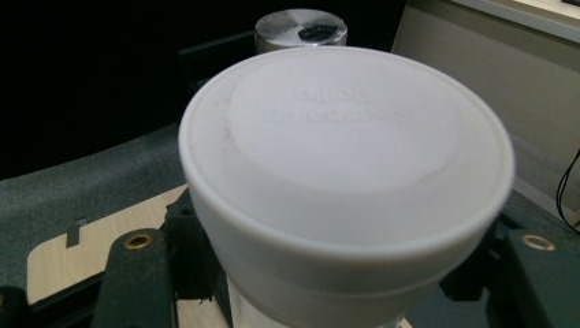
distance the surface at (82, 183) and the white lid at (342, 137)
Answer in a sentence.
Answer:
It comes to 160.4 centimeters.
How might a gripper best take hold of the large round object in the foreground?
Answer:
Gently, around its sides
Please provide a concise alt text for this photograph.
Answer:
A white round-topped object with raised lettering stands between dark gripper parts, above a grey floor.
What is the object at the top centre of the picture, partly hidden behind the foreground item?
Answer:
A shiny silver cylinder
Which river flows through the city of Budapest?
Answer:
The Danube
